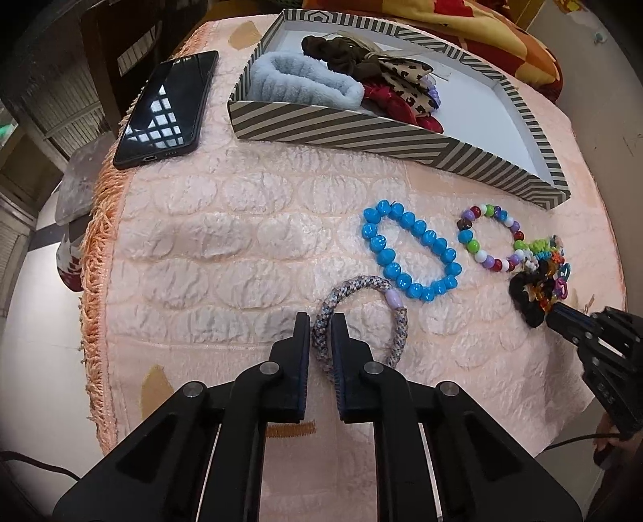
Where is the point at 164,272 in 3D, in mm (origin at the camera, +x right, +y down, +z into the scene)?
(-90, 6, 124)

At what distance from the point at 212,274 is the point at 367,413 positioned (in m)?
0.106

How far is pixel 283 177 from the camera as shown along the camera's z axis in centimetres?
14.9

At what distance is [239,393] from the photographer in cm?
6.8

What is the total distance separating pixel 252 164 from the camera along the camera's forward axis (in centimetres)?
14.9

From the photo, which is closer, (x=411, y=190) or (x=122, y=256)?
(x=122, y=256)

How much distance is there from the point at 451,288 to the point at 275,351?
11.1cm

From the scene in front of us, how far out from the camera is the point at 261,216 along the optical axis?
0.141 m

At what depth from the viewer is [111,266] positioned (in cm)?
11.9

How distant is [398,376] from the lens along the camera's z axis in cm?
7.4

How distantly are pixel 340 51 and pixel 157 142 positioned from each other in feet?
0.500

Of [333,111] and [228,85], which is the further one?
[228,85]

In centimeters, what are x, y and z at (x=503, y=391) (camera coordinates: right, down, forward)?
(13.9, 9.6, 12.8)

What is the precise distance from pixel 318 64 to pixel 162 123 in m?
0.128

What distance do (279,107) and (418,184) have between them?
0.107m

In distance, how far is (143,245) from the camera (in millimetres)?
126

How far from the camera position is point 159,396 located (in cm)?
10.4

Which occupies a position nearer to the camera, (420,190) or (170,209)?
(170,209)

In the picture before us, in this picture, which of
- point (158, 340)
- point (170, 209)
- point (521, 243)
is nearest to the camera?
point (158, 340)

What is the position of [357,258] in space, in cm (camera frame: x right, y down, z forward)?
(2.3, -0.3, 14.2)

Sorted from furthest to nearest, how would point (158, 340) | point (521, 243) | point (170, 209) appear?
point (521, 243), point (170, 209), point (158, 340)

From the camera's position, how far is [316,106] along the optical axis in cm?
12.3

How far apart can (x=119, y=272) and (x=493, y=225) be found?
27.4 cm
